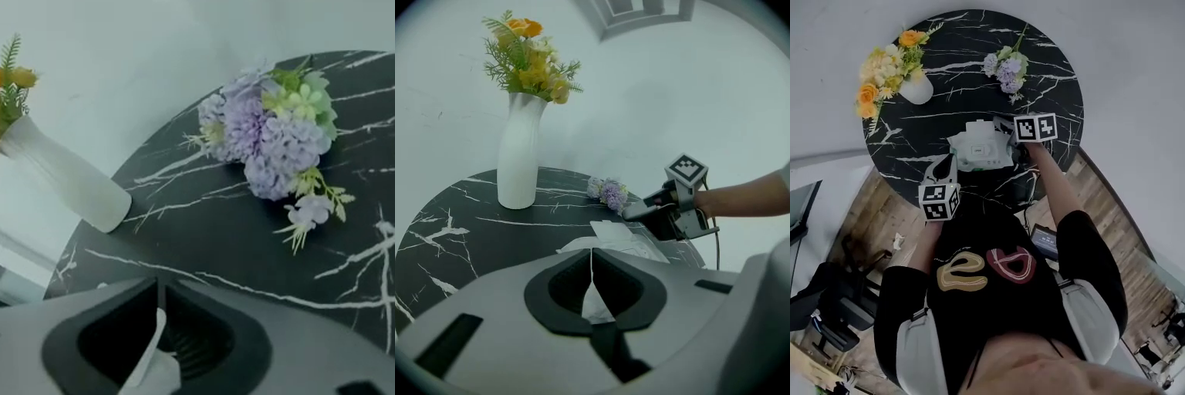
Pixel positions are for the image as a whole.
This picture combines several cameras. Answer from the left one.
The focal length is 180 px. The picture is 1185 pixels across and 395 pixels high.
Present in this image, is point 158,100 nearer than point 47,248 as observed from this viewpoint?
Yes

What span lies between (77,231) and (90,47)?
0.497 meters

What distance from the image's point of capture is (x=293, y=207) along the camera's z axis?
5.10 inches

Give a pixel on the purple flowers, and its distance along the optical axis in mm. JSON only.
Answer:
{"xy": [273, 133], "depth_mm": 122}

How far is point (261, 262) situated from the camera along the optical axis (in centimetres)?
13.5

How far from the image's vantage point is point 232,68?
47.0 centimetres

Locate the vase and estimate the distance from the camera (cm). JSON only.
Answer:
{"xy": [68, 182], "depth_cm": 23.3}

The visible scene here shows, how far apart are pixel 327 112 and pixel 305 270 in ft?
0.424

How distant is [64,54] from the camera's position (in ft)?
1.000

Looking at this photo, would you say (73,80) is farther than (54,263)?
No

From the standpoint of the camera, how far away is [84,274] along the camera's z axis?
27.1 centimetres

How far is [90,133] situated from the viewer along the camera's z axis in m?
0.430

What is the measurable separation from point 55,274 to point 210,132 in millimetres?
474

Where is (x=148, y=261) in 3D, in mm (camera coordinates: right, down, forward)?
(-57, 78, 205)

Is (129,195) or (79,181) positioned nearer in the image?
(79,181)

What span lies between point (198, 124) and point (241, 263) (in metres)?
0.294

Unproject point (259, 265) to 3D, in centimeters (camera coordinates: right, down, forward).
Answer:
(4.8, 5.2, 13.5)

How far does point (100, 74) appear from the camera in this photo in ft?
1.216

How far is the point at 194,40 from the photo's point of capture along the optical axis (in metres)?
0.416
